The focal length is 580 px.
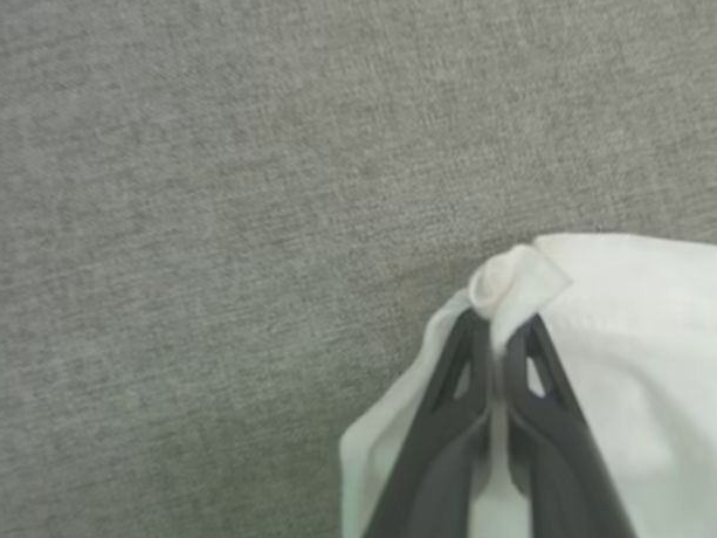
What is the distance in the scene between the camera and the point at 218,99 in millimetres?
120

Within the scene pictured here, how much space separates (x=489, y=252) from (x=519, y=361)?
3.1 cm

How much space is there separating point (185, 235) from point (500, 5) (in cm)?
7.8

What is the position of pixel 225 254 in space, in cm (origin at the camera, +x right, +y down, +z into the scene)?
(-2.5, -0.3, 11.8)

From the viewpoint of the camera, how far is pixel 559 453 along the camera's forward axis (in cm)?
7.0

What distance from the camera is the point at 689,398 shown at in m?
0.105

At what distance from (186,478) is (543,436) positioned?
0.248ft

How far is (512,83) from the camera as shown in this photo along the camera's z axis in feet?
0.373

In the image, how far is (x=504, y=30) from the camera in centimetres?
11.5

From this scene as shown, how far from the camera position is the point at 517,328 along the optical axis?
0.305ft

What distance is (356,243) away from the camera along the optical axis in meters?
0.115

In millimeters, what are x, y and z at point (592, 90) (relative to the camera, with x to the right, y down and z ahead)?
(48, -37, 112)

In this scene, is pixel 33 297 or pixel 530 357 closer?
pixel 530 357

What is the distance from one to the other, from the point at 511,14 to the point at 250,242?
0.070 metres

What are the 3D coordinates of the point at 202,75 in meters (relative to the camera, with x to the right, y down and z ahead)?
(-0.030, -0.038, 0.121)

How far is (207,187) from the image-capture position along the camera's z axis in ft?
0.391

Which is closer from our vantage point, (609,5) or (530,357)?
(530,357)

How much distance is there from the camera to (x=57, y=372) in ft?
0.398

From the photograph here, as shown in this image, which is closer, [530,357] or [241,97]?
[530,357]

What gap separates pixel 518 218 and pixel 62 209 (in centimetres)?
8.9

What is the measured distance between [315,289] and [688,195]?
3.13 inches
